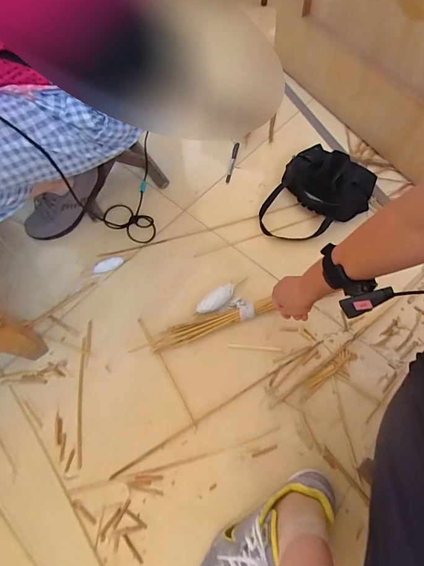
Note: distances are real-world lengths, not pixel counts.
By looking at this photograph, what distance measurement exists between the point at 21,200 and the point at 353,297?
57.2 cm

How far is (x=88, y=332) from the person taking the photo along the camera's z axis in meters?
0.74

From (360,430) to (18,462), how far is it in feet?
1.86

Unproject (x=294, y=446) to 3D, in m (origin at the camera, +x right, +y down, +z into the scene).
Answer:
(0.142, 0.268, 0.639)

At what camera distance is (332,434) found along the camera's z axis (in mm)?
632

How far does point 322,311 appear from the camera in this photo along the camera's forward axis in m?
0.73

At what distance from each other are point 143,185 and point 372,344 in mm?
607

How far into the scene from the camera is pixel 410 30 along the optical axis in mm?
632

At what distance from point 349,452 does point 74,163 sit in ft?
2.19

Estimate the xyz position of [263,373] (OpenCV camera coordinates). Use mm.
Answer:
(98, 160, 686)

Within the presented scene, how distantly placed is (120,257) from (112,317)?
0.433 feet

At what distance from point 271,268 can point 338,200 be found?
223 millimetres

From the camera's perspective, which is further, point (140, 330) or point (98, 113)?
point (140, 330)

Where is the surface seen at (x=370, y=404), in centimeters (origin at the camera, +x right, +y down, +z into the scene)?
(28.4, 21.0, 65.1)

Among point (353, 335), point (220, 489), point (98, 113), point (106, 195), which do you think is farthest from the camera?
point (106, 195)

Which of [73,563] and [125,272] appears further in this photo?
[125,272]

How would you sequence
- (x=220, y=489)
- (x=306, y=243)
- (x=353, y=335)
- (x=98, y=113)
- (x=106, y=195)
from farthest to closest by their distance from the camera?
(x=106, y=195), (x=306, y=243), (x=353, y=335), (x=220, y=489), (x=98, y=113)

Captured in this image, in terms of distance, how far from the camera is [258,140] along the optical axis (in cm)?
93.4

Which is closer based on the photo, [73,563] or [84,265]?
[73,563]

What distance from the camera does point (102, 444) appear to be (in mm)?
670

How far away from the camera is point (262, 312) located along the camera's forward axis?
721 mm

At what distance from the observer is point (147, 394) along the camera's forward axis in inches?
27.20

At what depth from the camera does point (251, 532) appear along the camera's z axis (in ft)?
1.75
